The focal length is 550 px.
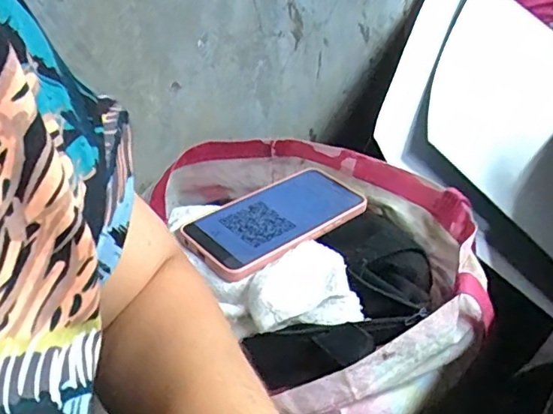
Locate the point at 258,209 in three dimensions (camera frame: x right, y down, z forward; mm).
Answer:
(-17, 2, 501)

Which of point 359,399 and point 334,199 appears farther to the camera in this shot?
point 334,199

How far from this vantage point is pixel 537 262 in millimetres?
773

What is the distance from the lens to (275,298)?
0.395 metres

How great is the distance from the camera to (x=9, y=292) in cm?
19.8

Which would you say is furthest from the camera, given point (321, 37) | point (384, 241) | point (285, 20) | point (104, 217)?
point (321, 37)

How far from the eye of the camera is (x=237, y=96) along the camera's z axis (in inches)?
30.06

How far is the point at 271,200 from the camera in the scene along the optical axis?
0.511 metres

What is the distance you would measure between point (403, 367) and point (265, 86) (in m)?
0.525

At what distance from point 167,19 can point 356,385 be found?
45.5cm

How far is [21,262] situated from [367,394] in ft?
0.887

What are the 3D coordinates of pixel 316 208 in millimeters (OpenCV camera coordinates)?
(37, 2, 504)

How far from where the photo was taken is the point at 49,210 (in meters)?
0.203

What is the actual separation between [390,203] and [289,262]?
15.5 centimetres

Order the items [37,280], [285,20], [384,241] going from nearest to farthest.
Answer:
[37,280] < [384,241] < [285,20]

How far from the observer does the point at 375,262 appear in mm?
439

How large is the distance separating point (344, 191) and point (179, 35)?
287 mm

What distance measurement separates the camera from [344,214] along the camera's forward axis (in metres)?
0.488

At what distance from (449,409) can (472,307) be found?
0.088m

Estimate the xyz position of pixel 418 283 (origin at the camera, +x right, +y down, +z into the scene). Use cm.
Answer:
(11.5, 6.2, 44.7)

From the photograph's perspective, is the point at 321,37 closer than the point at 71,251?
No

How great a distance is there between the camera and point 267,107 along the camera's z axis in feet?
2.693

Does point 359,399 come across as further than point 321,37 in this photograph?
No
